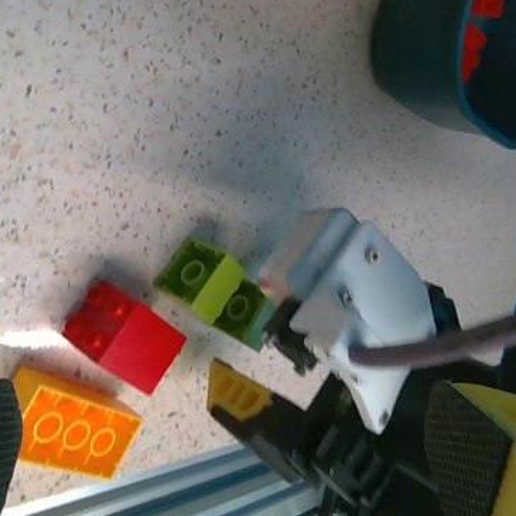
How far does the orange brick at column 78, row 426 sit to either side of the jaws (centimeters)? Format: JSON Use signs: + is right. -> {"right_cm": -6.3}
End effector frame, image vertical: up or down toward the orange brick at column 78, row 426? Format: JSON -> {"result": "down"}
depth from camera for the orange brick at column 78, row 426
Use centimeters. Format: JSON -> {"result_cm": 23.9}
